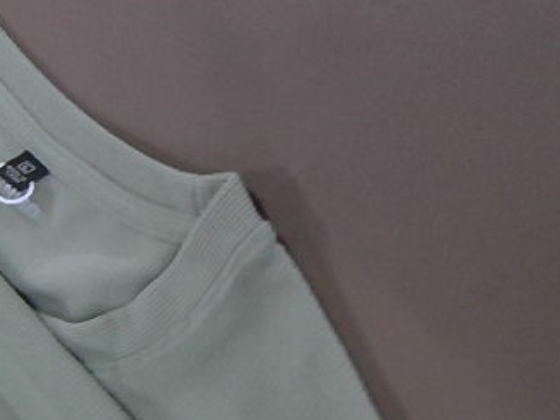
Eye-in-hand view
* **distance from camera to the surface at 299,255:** 27.2 cm
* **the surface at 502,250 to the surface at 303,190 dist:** 7.0 cm
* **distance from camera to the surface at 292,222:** 27.3 cm
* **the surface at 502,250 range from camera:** 24.4 cm
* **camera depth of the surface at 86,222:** 30.8 cm
